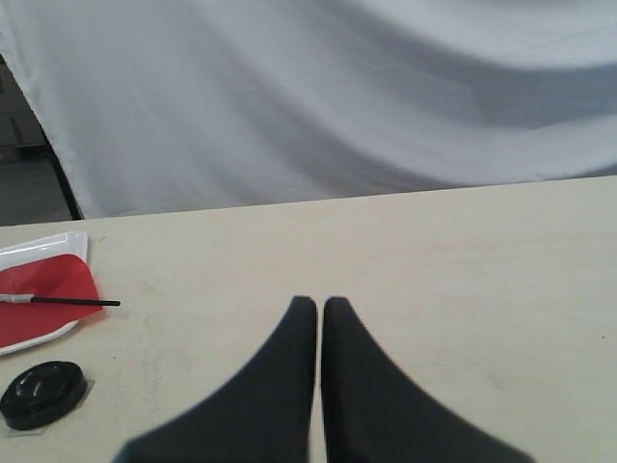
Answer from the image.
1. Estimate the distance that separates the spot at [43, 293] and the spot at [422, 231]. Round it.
around 18 inches
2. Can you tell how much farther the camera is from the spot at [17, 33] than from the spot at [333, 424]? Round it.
around 42 inches
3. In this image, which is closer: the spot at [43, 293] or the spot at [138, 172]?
the spot at [43, 293]
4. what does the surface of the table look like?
it's a pale, light wood-like surface with faint grain.
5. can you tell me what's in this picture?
a pale wooden table with a white sheet hanging behind it, a white tray with something red and a thin dark stick on the left, a round black object near it, and dark gripper fingers at the bottom.
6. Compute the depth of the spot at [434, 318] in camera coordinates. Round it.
around 17 inches
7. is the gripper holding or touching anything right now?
no, the gripper doesn't appear to be holding anything.
